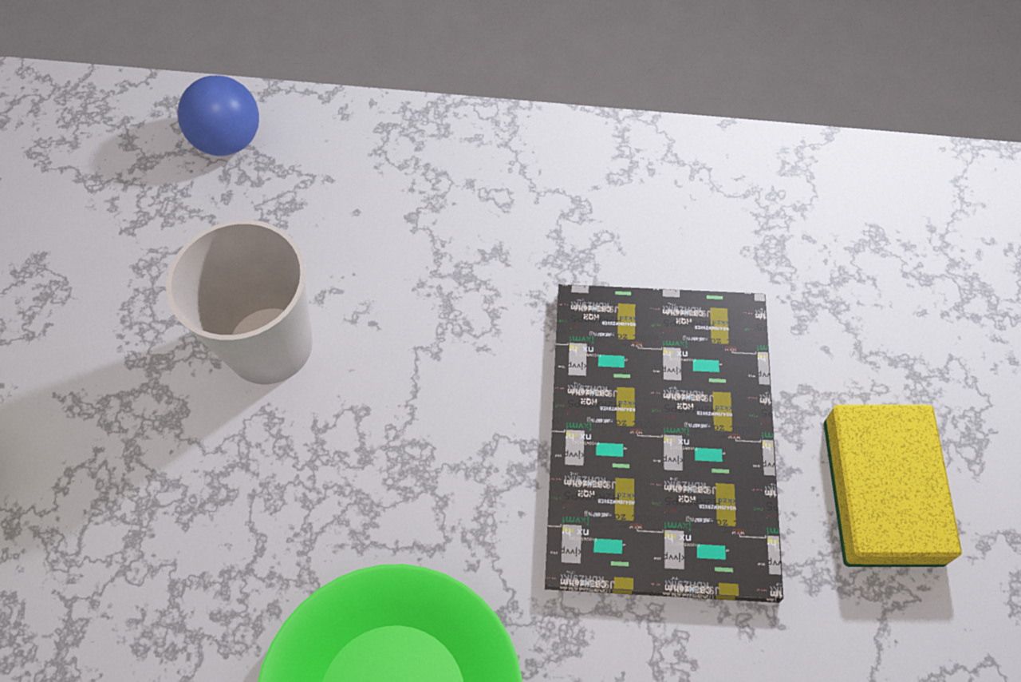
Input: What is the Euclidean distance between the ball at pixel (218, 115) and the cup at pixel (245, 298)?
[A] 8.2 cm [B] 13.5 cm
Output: [B] 13.5 cm
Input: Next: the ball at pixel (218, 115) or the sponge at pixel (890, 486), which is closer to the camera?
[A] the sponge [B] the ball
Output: [A] the sponge
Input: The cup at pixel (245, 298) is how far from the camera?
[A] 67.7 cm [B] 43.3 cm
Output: [A] 67.7 cm
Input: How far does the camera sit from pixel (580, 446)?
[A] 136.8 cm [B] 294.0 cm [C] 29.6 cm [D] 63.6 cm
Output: [D] 63.6 cm
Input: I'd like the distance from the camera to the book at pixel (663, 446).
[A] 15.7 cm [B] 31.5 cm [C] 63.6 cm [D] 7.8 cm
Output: [C] 63.6 cm
